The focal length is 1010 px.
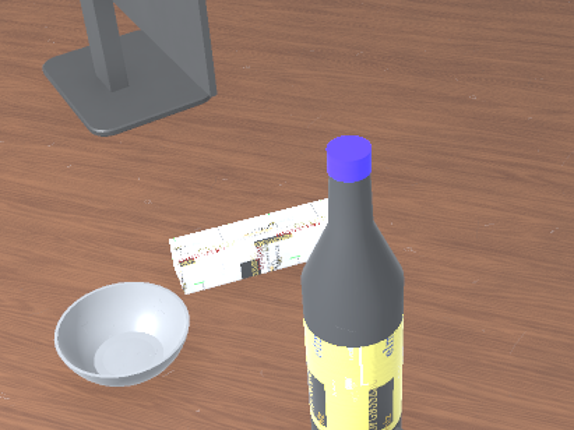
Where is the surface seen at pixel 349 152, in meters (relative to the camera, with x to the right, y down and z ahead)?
(0.041, -0.041, 0.670)

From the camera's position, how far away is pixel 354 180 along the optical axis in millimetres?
672

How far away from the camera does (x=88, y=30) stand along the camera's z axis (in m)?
1.301

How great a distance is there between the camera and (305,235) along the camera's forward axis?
102.1 centimetres

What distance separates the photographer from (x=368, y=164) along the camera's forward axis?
2.201 ft

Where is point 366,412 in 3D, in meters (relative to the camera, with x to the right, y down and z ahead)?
(0.062, 0.155, 0.784)

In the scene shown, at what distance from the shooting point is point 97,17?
124.9cm

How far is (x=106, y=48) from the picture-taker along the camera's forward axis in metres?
1.278

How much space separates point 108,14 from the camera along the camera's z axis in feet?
4.117

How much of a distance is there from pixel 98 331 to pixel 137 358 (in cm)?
5.0

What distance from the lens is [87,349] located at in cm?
94.9

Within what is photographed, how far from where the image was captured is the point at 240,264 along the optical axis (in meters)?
1.016

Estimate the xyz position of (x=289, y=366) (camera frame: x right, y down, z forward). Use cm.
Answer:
(0.3, 14.1, 93.0)
